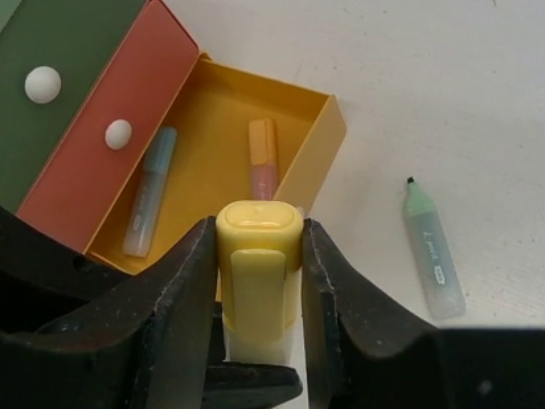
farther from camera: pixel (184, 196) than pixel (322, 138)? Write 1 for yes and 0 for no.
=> 1
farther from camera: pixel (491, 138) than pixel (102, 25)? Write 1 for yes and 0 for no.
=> 1
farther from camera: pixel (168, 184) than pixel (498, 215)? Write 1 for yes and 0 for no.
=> 1
